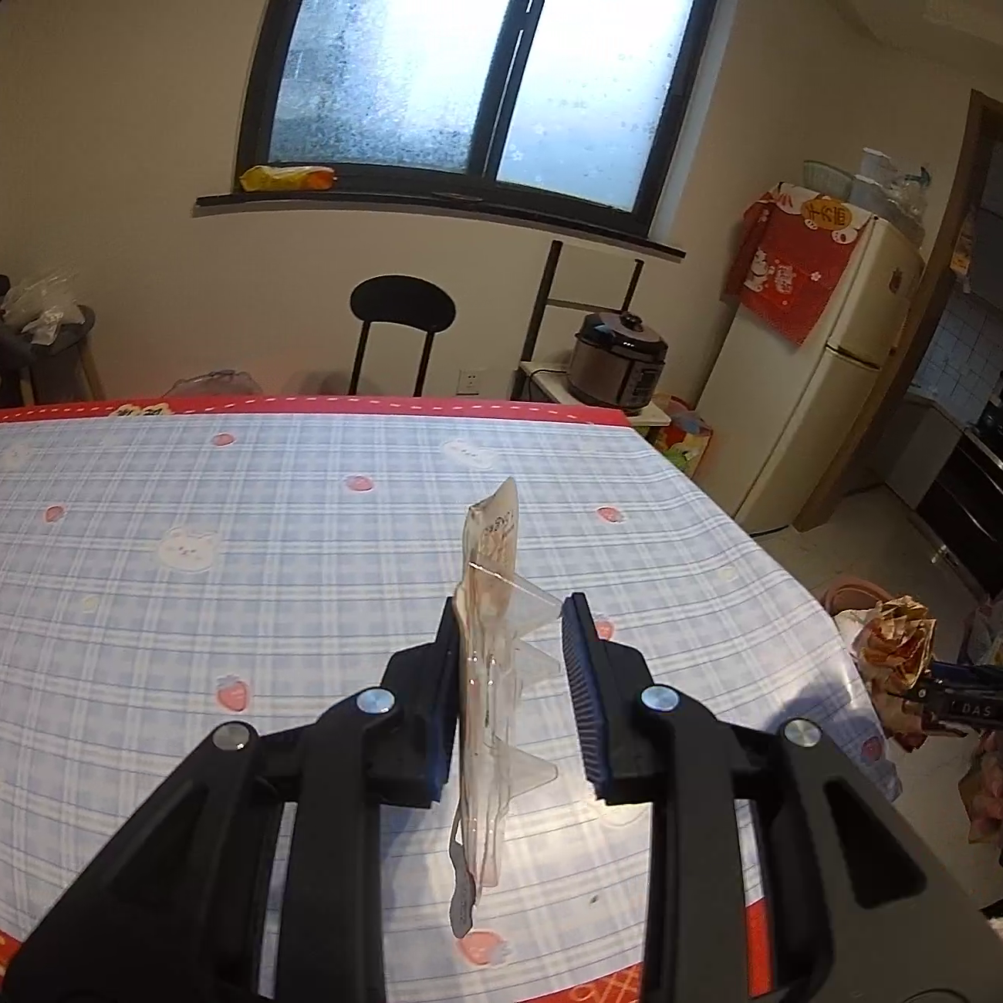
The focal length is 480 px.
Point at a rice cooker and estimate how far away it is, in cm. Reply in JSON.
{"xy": [619, 363], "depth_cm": 129.5}
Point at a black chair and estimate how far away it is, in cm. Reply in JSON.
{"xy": [402, 301], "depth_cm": 98.3}
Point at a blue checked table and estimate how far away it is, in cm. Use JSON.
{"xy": [206, 541], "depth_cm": 37.5}
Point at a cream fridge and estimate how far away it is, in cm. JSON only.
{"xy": [815, 386], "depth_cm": 136.4}
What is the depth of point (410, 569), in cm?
41.5
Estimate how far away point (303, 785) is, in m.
0.05
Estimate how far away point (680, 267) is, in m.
1.58
